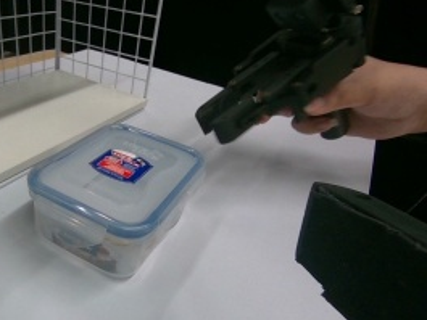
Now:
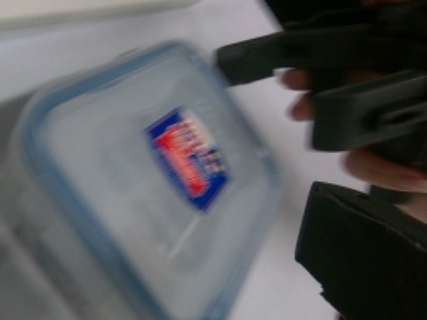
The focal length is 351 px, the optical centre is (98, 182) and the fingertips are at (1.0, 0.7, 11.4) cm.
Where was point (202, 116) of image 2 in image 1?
[125, 148]
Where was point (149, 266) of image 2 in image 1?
[104, 207]
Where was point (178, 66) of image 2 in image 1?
[109, 134]
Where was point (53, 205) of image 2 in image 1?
[49, 200]
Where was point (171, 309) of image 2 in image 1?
[124, 220]
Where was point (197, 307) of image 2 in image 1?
[142, 216]
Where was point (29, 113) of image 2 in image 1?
[30, 176]
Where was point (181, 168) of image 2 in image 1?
[116, 170]
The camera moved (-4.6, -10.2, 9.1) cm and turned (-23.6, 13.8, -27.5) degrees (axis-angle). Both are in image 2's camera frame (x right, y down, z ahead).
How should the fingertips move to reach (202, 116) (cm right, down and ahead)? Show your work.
Same point in image 1: (125, 148)
Lens distortion: small
Corrected for the turn = (125, 148) rotated by (23.6, -13.8, 27.5) degrees = (92, -11)
Disparity in y = -11 - 116 = -127 px
Pixels from centre = -11 - 182 = -193 px
Depth = (focal length · move down - pixels from centre · move ahead) / disparity = (351 · (-10.2) - (-193) · 9.1) / (-127) = (-3580.2 - (-1756.3)) / (-127) = -1823.9 / (-127) = 14.4 cm
Right of the camera = (x - centre x) · depth / focal length = (202 - 98) · 14.4 / 351 = 4.3 cm
Down from the camera = (y - centre y) · depth / focal length = (116 - 182) · 14.4 / 351 = -2.7 cm
From the fingertips = (right, down, depth) - fingertips = (4.3, -2.7, 14.4) - (1.0, 0.7, 11.4) = (3.3, -3.4, 3.0) cm
Between the fingers? no
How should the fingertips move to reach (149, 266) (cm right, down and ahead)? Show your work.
Same point in image 1: (104, 207)
Lens distortion: small
Corrected for the turn = (104, 207) rotated by (23.6, -13.8, 27.5) degrees = (41, 40)
Disparity in y = 40 - 266 = -226 px
Pixels from centre = 40 - 182 = -142 px
Depth = (focal length · move down - pixels from centre · move ahead) / disparity = (351 · (-10.2) - (-142) · 9.1) / (-226) = (-3580.2 - (-1292.2)) / (-226) = -2288 / (-226) = 10.1 cm
Right of the camera = (x - centre x) · depth / focal length = (149 - 98) · 10.1 / 351 = 1.5 cm
Down from the camera = (y - centre y) · depth / focal length = (266 - 182) · 10.1 / 351 = 2.4 cm
From the fingertips = (right, down, depth) - fingertips = (1.5, 2.4, 10.1) - (1.0, 0.7, 11.4) = (0.5, 1.7, -1.3) cm
Between the fingers? maybe
